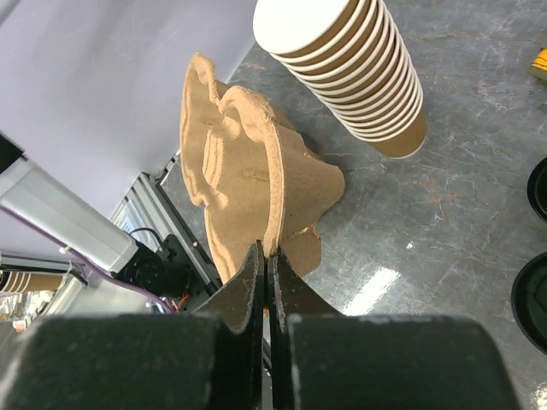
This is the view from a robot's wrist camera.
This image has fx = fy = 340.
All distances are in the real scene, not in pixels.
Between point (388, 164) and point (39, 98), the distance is 60.1 cm.
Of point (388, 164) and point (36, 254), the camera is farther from point (36, 254).
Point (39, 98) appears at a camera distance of 58.8 cm.
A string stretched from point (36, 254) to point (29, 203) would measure 46.3 cm.
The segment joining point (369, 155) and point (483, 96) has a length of 14.9 cm.
